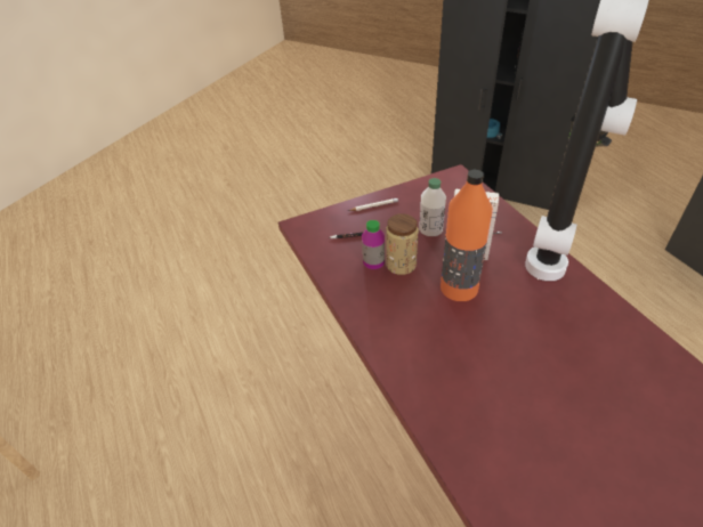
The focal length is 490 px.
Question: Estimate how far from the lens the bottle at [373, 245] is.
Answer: 1.1 metres

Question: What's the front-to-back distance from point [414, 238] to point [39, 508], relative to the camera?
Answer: 0.5 metres

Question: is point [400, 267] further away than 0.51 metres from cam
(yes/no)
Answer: yes

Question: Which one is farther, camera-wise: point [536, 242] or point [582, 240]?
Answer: point [582, 240]

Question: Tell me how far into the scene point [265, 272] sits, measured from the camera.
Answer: 2.3 metres

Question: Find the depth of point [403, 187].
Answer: 1.4 metres

